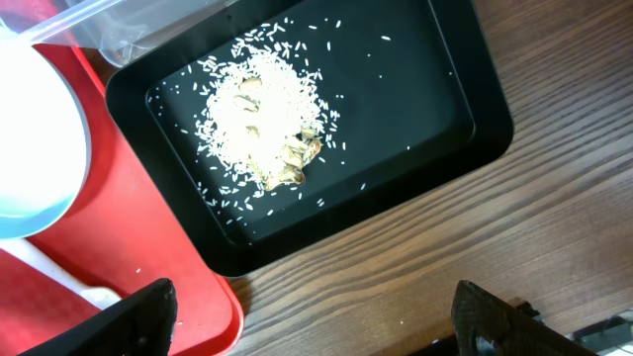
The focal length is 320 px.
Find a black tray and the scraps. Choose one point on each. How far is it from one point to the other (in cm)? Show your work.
Black tray: pixel (446, 118), depth ≈ 27.5 cm
Scraps: pixel (263, 129), depth ≈ 27.0 cm
Gap across the image ≈ 15.6 cm
Depth gap = 27.5 − 27.0 = 0.5 cm
Distance = √(gap across the image² + depth gap²) = √(15.6² + 0.5²) = 15.6 cm
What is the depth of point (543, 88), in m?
0.27
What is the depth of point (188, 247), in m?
0.30
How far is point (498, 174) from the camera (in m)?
0.29
